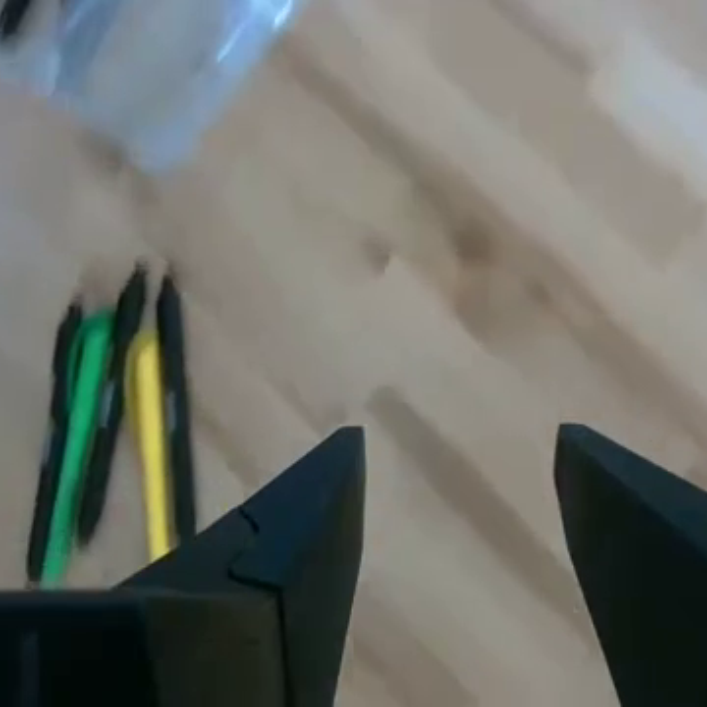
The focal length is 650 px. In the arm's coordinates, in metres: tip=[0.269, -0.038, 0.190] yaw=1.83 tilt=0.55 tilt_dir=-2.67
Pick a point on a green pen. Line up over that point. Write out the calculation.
Green pen: pixel (91, 344)
Where the gripper would land: (491, 467)
Offset right in the picture ≈ -0.199 m
Offset up in the picture ≈ 0.060 m
Picture right, in the arm's axes = (cos(yaw), sin(yaw)) = (cos(1.83), sin(1.83)) = (-0.256, 0.967)
Picture up, in the arm's axes = (-sin(yaw), cos(yaw)) = (-0.967, -0.256)
Move = offset right × picture right + offset up × picture up = -0.199 × (-0.256, 0.967) + 0.060 × (-0.967, -0.256) = (-0.007, -0.208) m
Goal = tip + move = (0.269, -0.038) + (-0.007, -0.208) = (0.262, -0.246) m
Distance to move = √((-0.007)² + (-0.208)²) = 0.208 m
Lined up before moving (within 0.02 m)? 0.208 ≥ 0.02, so no
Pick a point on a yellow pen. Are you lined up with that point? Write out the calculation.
Yellow pen: pixel (144, 389)
Where the gripper would land: (491, 467)
Offset right in the picture ≈ -0.169 m
Offset up in the picture ≈ 0.037 m
Picture right, in the arm's axes = (cos(yaw), sin(yaw)) = (cos(1.83), sin(1.83)) = (-0.256, 0.967)
Picture up, in the arm's axes = (-sin(yaw), cos(yaw)) = (-0.967, -0.256)
Move = offset right × picture right + offset up × picture up = -0.169 × (-0.256, 0.967) + 0.037 × (-0.967, -0.256) = (0.007, -0.173) m
Goal = tip + move = (0.269, -0.038) + (0.007, -0.173) = (0.276, -0.211) m
Distance to move = √(0.007² + (-0.173)²) = 0.173 m
Lined up (within 0.02 m)? 0.173 ≥ 0.02, so no
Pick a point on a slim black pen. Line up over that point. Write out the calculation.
Slim black pen: pixel (55, 435)
Where the gripper would land: (491, 467)
Offset right in the picture ≈ -0.215 m
Offset up in the picture ≈ 0.015 m
Picture right, in the arm's axes = (cos(yaw), sin(yaw)) = (cos(1.83), sin(1.83)) = (-0.256, 0.967)
Picture up, in the arm's axes = (-sin(yaw), cos(yaw)) = (-0.967, -0.256)
Move = offset right × picture right + offset up × picture up = -0.215 × (-0.256, 0.967) + 0.015 × (-0.967, -0.256) = (0.041, -0.212) m
Goal = tip + move = (0.269, -0.038) + (0.041, -0.212) = (0.310, -0.250) m
Distance to move = √(0.041² + (-0.212)²) = 0.216 m
Lined up before moving (within 0.02 m)? 0.216 ≥ 0.02, so no
